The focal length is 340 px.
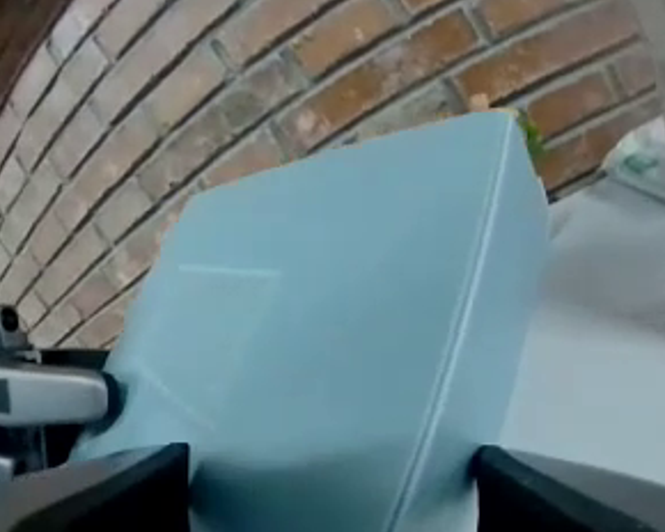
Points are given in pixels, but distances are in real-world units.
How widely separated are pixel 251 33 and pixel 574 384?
42.7cm

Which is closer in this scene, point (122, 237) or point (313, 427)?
point (313, 427)

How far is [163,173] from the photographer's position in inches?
16.16

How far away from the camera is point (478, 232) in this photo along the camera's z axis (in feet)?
0.252

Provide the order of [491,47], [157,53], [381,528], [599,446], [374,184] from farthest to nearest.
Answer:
[157,53]
[491,47]
[599,446]
[374,184]
[381,528]

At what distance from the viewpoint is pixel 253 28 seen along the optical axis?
0.328 m

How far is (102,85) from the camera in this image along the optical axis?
367mm

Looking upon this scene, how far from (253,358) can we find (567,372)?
8.15 inches

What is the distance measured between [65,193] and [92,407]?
0.440m

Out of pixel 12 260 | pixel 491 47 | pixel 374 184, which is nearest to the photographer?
pixel 374 184

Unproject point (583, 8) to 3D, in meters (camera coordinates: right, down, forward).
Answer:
(0.262, -0.275, 0.271)

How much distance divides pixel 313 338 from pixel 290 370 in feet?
0.035

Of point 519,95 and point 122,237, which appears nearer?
point 519,95

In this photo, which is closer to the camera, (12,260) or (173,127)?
(173,127)

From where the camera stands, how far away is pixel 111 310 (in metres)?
0.524

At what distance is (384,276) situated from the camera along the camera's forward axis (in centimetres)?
8.6

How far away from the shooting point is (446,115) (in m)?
0.346

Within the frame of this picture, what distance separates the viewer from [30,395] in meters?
0.140

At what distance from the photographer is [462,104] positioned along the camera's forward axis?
0.339 metres

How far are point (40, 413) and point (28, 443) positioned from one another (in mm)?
59

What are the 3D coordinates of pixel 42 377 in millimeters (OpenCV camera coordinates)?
(-150, 56, 143)

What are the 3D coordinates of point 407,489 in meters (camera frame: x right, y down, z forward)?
(0.014, 0.043, 0.058)

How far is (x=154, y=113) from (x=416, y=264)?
1.382 feet
